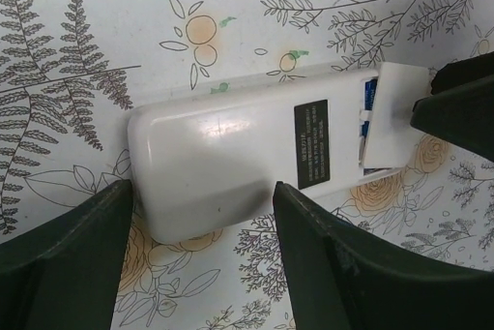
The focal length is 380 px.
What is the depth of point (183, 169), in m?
0.139
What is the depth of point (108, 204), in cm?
11.8
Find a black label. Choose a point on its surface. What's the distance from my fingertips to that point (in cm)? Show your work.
Where the fingertips would meet: at (202, 191), depth ≈ 14.9 cm
Black label: at (311, 128), depth ≈ 15.7 cm
Ahead = object depth − fingertip depth = 15.7 − 14.9 = 0.8 cm
Right of the fingertips ≈ 4.5 cm
Down from the fingertips ≈ -2.5 cm
Total distance = √(ahead² + right² + down²) = √(0.8² + 4.5² + (-2.5)²) = 5.2 cm
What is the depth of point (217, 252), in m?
0.176
